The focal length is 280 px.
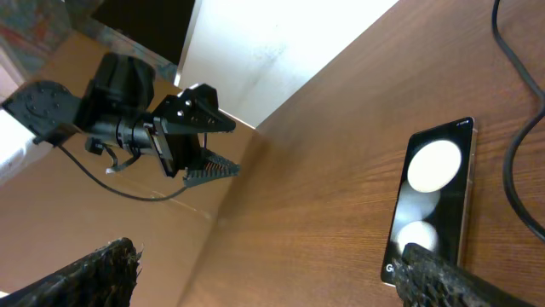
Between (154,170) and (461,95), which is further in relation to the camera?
(154,170)

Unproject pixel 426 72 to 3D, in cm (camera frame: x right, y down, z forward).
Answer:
(20.6, -10.7, 36.3)

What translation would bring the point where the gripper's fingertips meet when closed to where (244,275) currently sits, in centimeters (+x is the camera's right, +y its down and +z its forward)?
(-5.0, 20.9, 45.3)

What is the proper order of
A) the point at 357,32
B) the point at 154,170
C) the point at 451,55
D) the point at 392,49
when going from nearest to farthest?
the point at 451,55 → the point at 392,49 → the point at 357,32 → the point at 154,170

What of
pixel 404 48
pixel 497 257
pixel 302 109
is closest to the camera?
pixel 497 257

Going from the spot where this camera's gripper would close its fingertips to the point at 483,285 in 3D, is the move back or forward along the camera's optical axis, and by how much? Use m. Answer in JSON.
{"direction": "back", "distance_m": 0.031}

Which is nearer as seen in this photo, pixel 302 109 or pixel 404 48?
pixel 404 48

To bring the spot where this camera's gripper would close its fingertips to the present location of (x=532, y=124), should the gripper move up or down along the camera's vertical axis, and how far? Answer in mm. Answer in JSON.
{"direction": "up", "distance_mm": 57}

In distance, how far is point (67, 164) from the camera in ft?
2.91

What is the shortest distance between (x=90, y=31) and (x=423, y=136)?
3.934ft

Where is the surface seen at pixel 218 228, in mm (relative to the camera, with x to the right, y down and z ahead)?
(-170, 251, 911)

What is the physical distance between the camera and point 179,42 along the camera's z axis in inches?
37.53

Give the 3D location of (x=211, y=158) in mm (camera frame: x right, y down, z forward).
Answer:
(-86, 8, 407)

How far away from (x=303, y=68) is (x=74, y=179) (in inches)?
31.51

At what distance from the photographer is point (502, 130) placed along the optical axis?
0.763 feet

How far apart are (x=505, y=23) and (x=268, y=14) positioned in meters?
0.52

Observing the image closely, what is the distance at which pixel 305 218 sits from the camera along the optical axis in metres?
0.45

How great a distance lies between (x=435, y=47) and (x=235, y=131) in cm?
87.3

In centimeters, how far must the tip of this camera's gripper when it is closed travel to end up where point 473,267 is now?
19.1

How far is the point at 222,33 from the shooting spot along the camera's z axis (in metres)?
0.79

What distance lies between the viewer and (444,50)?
351 millimetres

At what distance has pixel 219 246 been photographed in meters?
0.80

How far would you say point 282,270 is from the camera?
1.424 ft

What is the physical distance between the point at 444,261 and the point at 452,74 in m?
0.31

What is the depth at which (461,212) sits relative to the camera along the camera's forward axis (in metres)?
0.22

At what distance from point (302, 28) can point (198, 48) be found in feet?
1.19

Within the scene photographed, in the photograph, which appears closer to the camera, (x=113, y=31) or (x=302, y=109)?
(x=302, y=109)
